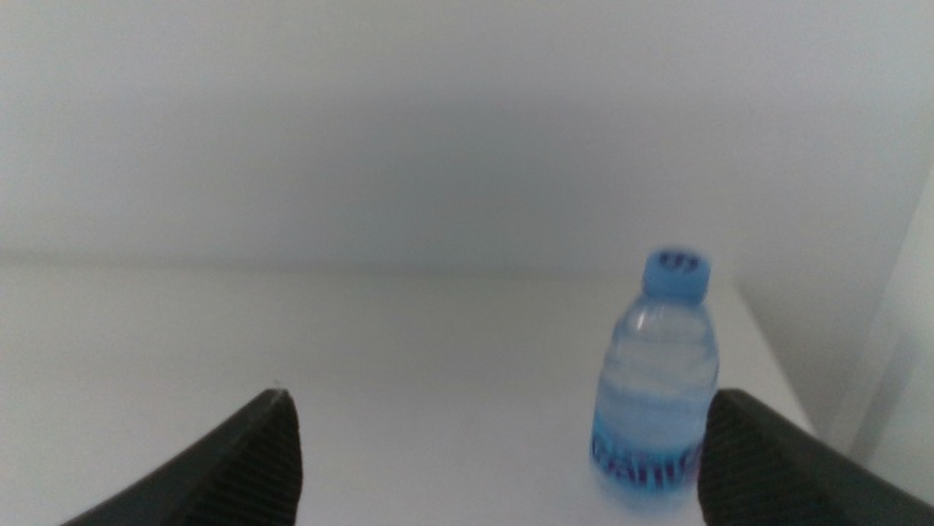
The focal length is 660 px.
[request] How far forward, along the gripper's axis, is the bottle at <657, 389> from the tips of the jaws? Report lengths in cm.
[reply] 20.9 cm
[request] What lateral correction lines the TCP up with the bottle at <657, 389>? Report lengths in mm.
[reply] Right: 96 mm
